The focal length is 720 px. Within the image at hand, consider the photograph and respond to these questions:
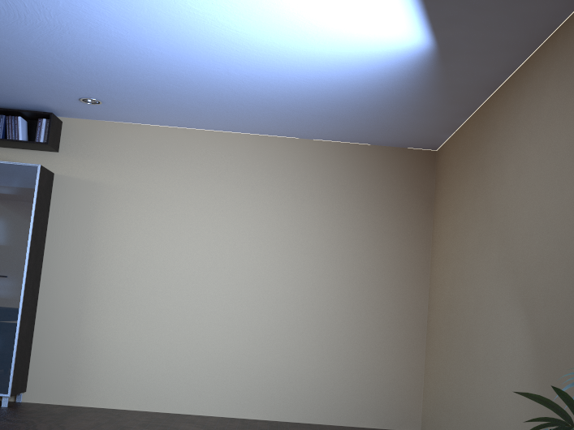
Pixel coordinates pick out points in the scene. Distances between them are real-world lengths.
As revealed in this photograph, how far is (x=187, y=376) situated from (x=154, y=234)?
1.54m

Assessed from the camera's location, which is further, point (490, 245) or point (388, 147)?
point (388, 147)

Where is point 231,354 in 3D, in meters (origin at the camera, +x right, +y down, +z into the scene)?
(-0.58, 1.47, 7.57)

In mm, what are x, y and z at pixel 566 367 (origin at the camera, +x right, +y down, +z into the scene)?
(1540, 839, 3914)

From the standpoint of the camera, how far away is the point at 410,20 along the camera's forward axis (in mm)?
4589

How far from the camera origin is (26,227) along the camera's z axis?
286 inches

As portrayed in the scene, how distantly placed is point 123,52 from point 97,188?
245 cm

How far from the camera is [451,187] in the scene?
7026mm

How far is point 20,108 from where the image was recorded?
7664 millimetres

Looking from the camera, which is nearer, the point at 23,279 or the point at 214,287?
the point at 23,279

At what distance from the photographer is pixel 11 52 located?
5908 mm

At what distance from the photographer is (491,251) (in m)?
5.51

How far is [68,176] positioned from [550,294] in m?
5.36

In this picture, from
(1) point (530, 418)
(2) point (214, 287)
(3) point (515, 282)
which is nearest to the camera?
(1) point (530, 418)

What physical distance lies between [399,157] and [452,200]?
3.70ft

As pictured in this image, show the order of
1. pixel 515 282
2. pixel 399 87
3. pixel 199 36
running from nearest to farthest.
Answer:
pixel 515 282 < pixel 199 36 < pixel 399 87

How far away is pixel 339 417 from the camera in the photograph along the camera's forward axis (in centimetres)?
750

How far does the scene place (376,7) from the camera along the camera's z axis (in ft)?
14.6

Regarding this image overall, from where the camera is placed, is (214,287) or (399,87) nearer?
(399,87)

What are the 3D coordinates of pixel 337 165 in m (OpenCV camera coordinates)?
(0.55, -0.55, 7.86)

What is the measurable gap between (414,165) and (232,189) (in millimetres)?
2007

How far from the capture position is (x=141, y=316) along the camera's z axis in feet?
25.0

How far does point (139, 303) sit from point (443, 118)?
3654 mm
